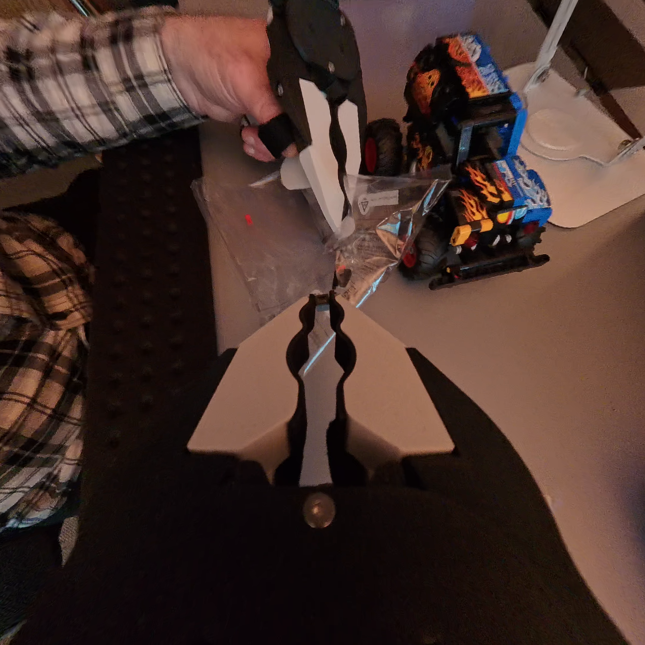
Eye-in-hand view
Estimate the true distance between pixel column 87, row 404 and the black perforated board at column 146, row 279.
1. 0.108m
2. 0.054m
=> 1. 0.108m
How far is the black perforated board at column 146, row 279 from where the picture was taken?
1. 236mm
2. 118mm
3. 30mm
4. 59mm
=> 1. 236mm
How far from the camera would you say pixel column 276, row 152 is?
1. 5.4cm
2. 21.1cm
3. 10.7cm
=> 2. 21.1cm
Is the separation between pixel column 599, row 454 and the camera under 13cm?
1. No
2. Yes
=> 1. No
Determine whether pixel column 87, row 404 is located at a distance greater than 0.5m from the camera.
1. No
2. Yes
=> 1. No
